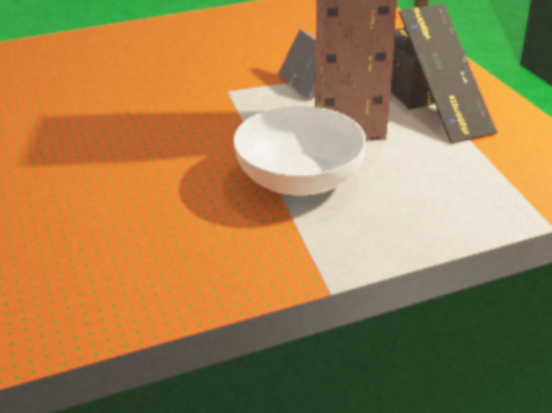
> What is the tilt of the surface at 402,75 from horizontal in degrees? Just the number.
90
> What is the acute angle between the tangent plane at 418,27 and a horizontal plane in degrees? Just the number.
38
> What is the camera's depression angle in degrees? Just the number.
37
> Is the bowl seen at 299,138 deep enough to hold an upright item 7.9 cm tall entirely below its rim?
No.
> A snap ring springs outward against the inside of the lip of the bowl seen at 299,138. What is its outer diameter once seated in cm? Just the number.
14.1
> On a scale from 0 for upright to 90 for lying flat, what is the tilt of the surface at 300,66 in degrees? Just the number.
30
